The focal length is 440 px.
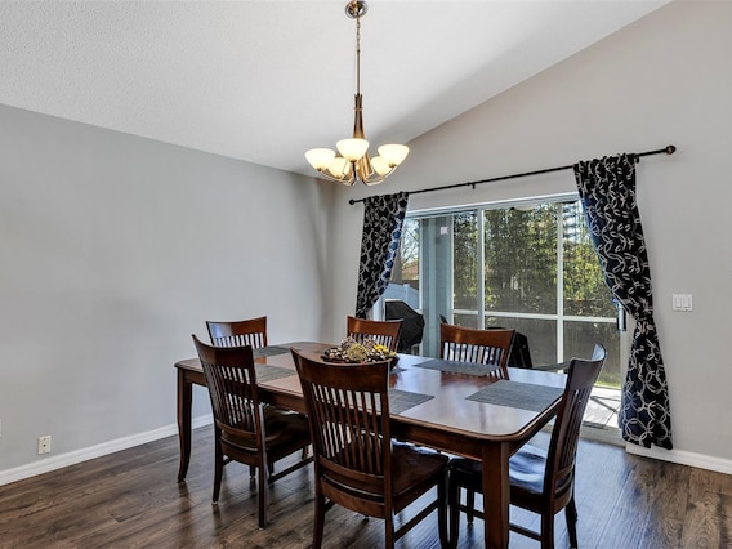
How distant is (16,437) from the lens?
282cm

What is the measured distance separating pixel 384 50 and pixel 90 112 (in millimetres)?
2082

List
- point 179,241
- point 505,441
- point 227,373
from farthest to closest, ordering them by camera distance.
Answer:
point 179,241, point 227,373, point 505,441

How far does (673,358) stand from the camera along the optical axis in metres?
3.09

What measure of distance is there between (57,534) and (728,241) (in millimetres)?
4316

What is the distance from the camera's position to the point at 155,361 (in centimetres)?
356

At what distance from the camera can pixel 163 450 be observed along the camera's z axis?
3.32 m

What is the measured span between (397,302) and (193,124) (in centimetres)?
259

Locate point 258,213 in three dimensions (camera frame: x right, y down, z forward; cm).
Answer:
(-108, -61, 438)

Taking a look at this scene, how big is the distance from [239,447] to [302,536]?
56cm

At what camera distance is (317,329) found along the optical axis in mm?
5037

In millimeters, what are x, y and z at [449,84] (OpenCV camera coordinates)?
(670, -1532, 3527)

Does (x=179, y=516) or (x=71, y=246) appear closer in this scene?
(x=179, y=516)

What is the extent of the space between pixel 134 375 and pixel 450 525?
2622 mm

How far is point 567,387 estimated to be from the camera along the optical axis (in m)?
1.64

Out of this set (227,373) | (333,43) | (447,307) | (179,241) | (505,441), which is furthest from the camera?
(447,307)

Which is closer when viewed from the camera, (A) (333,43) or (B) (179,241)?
(A) (333,43)

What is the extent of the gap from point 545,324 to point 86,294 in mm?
3657

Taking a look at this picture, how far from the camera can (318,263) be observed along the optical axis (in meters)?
5.06

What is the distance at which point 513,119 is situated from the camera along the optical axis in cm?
380

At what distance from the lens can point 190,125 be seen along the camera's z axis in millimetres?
3437

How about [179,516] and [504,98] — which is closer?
[179,516]

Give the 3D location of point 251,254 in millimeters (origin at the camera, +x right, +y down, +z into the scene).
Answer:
(-1128, -197, 4321)
